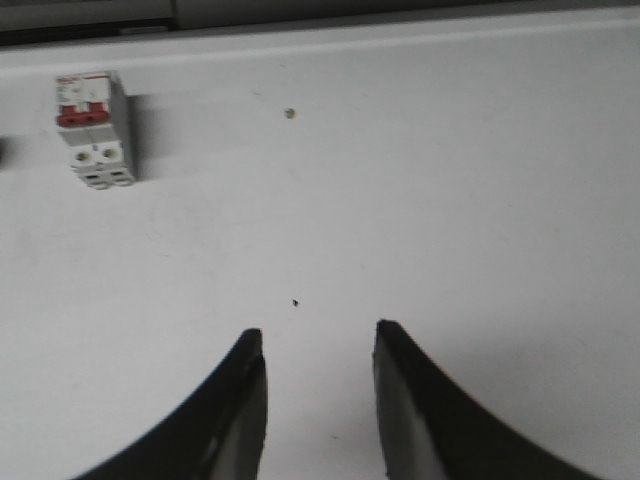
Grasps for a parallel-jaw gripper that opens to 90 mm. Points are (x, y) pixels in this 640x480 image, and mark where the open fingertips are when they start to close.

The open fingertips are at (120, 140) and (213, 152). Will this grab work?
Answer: No

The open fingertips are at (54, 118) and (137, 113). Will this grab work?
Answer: Yes

